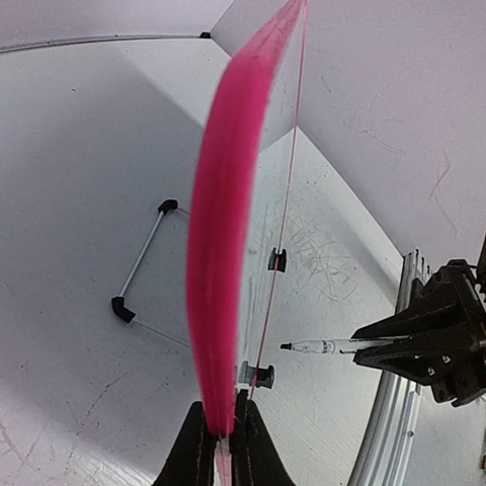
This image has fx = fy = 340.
Distance from the fingertips to the marker: 13.0 centimetres.
